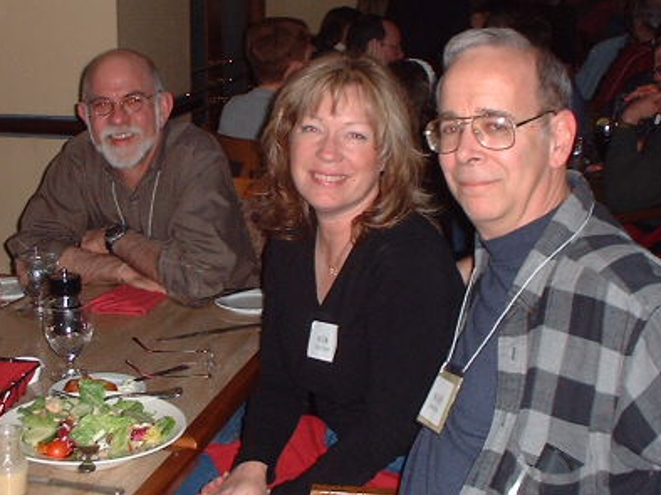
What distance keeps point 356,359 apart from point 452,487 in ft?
1.49

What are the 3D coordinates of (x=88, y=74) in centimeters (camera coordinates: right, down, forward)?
(-67, -48, 274)

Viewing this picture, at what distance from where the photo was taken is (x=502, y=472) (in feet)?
4.59

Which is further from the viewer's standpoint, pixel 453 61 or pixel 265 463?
pixel 265 463

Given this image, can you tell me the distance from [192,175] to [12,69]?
6.58ft

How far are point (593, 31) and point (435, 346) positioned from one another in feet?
27.5

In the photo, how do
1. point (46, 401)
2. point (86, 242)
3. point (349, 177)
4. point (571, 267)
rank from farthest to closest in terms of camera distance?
point (86, 242)
point (349, 177)
point (46, 401)
point (571, 267)

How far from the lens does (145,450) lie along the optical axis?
1.61 m

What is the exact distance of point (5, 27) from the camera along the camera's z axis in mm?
4250

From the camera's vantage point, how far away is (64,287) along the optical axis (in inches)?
86.5

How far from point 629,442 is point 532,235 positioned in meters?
0.34

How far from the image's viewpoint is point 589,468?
1344 millimetres

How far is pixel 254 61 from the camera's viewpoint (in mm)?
4254

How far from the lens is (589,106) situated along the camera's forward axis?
565 cm

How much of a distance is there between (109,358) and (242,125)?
6.99ft

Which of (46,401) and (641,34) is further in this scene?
(641,34)

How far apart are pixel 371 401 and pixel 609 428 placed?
0.65 meters

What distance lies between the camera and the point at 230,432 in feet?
7.35

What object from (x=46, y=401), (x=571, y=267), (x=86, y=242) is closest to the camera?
(x=571, y=267)

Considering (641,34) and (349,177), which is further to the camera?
(641,34)

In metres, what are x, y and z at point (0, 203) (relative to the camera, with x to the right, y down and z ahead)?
(-1.48, -0.19, 4.44)

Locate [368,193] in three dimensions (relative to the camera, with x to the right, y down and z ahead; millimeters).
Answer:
(75, -108, 2012)

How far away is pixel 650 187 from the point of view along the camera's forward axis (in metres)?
3.17
